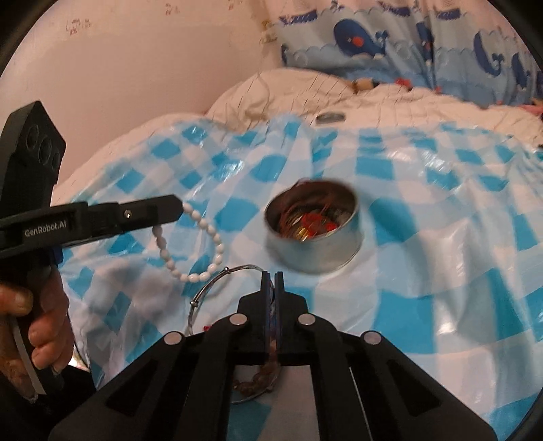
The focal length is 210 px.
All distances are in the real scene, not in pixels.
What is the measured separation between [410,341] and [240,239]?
0.674 feet

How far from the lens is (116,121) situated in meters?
0.55

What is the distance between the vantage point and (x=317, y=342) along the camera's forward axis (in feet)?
0.21

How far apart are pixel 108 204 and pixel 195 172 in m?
0.38

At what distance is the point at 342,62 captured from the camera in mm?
735

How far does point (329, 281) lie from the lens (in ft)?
0.59

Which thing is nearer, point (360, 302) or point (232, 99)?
point (360, 302)

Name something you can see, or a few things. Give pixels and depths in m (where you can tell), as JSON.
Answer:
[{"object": "white bead bracelet", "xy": [204, 248]}, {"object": "brown bead bracelet", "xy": [258, 380]}, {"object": "blue-checked plastic sheet", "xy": [441, 271], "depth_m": 0.126}, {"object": "thin silver bangle", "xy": [217, 278]}, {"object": "round metal tin", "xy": [316, 234]}]

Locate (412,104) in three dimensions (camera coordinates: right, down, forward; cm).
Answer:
(48.5, -42.5, 50.7)

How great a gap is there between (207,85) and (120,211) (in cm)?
104.7

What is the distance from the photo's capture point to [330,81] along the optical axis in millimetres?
783

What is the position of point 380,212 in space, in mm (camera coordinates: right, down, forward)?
(115, -16, 200)

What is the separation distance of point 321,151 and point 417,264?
12.14 inches

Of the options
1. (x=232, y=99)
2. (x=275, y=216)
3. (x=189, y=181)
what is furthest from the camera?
(x=232, y=99)

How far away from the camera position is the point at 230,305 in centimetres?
18.7

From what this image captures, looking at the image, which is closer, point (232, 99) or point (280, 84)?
point (232, 99)

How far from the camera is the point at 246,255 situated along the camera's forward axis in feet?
0.75

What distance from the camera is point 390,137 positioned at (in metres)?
0.39
